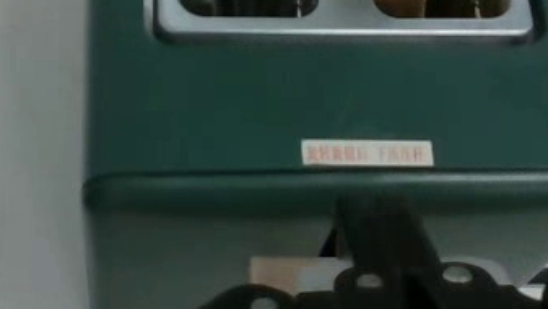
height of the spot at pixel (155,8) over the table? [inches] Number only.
6.3

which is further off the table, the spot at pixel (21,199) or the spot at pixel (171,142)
spot at pixel (171,142)

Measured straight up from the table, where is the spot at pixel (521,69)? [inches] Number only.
6.3

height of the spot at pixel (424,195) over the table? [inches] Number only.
6.2

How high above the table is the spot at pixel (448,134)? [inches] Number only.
6.3

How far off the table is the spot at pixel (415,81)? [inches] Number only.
6.3

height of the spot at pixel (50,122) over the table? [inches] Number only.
0.0

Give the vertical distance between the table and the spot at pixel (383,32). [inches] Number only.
6.4

